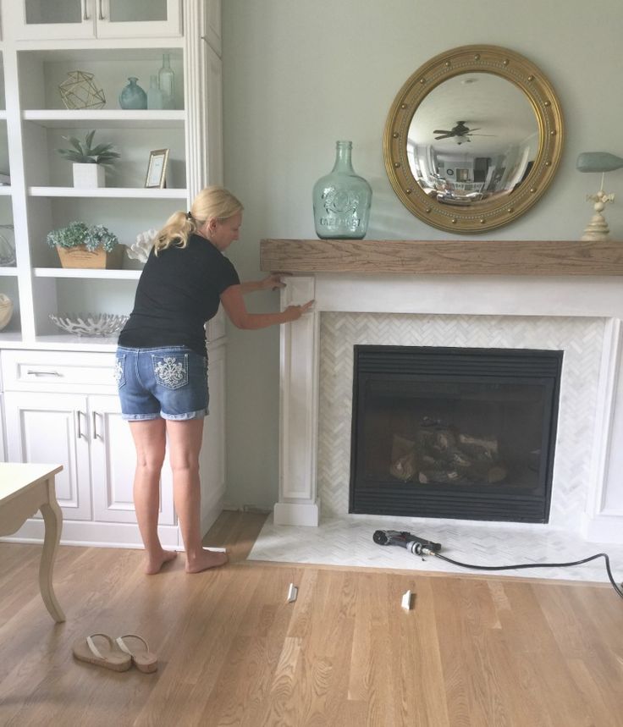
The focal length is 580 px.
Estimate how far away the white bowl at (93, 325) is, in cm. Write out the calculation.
Opposite edges: (50, 319), (127, 319)
Actual size ≈ 34.8 cm
Apparent size = 127 - 50 = 77 px
Distance from the camera = focal length · actual size / apparent size = 580 · 34.8 / 77 = 262.1 cm
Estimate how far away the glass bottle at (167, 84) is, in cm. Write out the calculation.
Opposite edges: (164, 53), (168, 109)
Actual size ≈ 23.5 cm
Apparent size = √((168 - 164)² + (109 - 53)²) = 56 px
Distance from the camera = focal length · actual size / apparent size = 580 · 23.5 / 56 = 243.4 cm
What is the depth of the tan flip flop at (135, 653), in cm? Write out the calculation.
Opposite edges: (125, 634), (154, 672)
Actual size ≈ 14.2 cm
Apparent size = √((154 - 125)² + (672 - 634)²) = 48 px
Distance from the camera = focal length · actual size / apparent size = 580 · 14.2 / 48 = 171.6 cm
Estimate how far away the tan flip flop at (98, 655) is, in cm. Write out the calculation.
Opposite edges: (73, 648), (132, 664)
Actual size ≈ 18.5 cm
Apparent size = √((132 - 73)² + (664 - 648)²) = 61 px
Distance from the camera = focal length · actual size / apparent size = 580 · 18.5 / 61 = 175.9 cm
